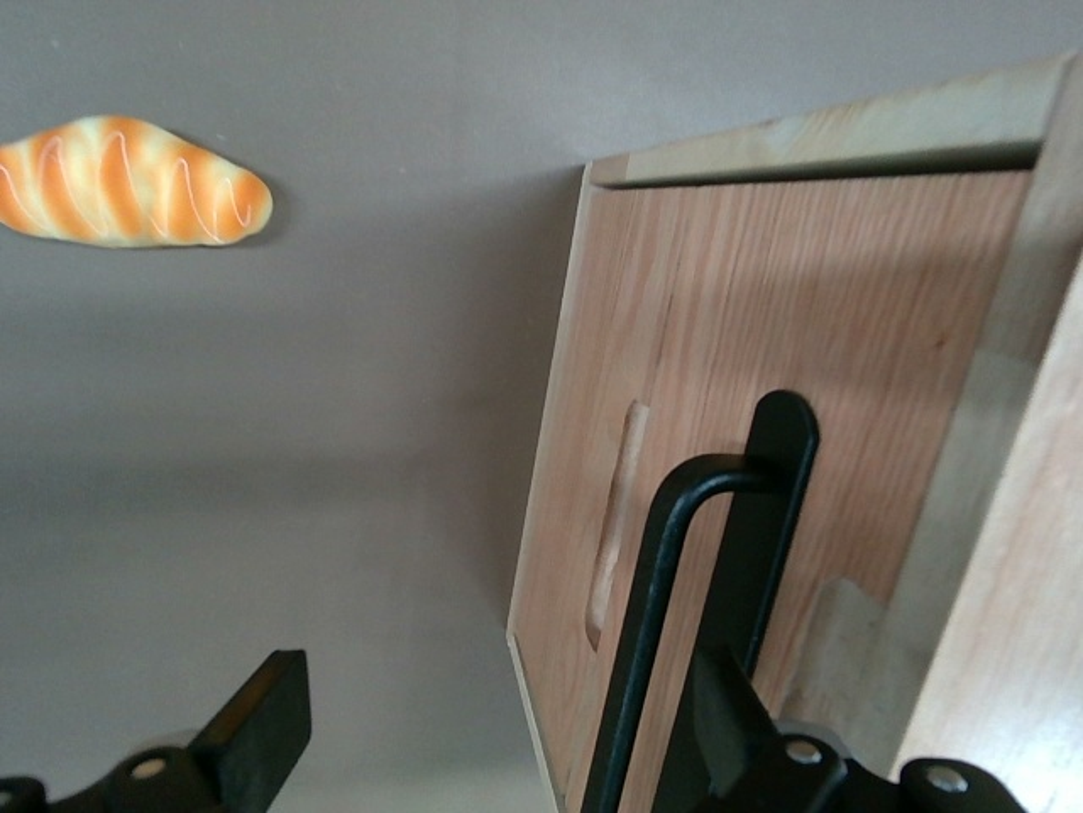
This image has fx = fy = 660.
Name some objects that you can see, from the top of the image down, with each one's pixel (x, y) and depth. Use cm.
orange bread: [107, 182], 31.9 cm
wooden box: [906, 265], 14.4 cm
black handle: [767, 483], 18.0 cm

